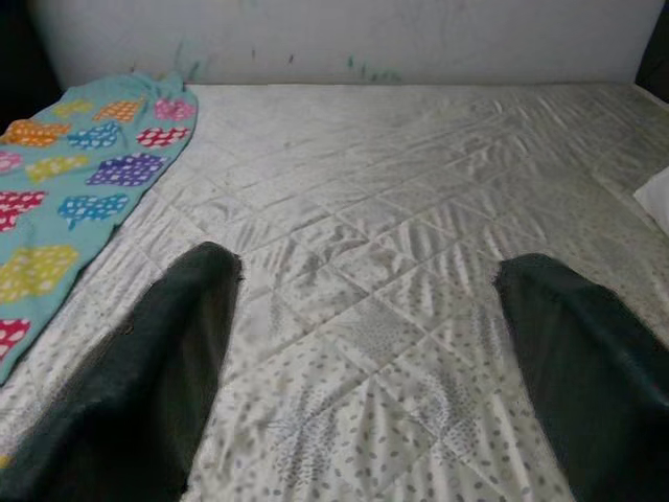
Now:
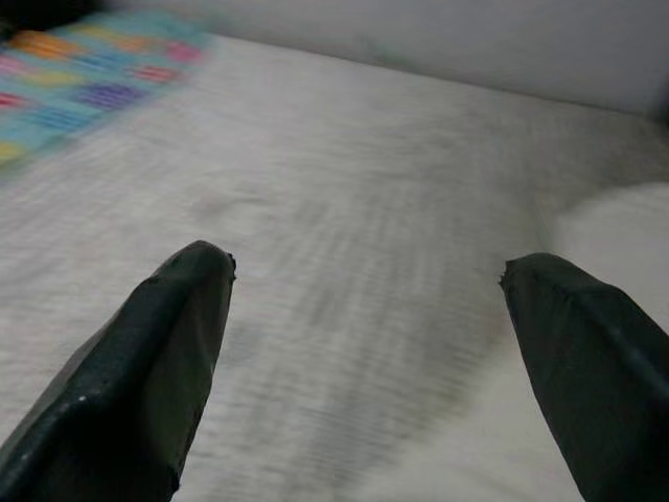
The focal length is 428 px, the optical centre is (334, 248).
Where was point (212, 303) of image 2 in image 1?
on the gripper
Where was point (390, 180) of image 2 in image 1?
[462, 193]
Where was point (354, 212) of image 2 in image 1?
[455, 233]
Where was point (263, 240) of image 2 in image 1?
[393, 283]
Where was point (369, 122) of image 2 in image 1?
[404, 141]
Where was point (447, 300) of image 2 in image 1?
hidden
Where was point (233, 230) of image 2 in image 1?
[357, 281]
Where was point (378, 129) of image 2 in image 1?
[417, 145]
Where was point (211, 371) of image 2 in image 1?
on the gripper
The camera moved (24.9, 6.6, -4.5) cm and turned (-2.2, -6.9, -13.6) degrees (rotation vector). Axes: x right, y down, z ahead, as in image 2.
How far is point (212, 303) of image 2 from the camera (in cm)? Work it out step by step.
In image 1: it moves with the camera, so can't triangulate
Depth by eye ≈ 8.6 cm
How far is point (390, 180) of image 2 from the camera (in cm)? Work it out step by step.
In image 1: (462, 193)
Lens distortion: small
Without the rotation = (462, 193) rotated by (2.2, 6.9, 13.6) degrees = (533, 213)
Shift in x = 533 - 390 = 143 px
Pixels from centre = 533 - 334 = 199 px
Depth = (focal length · move right - pixels from centre · move ahead) / shift = (428 · 24.9 - 199 · (-4.5)) / 143 = (10657.2 - (-895.5)) / 143 = 11552.7 / 143 = 80.8 cm
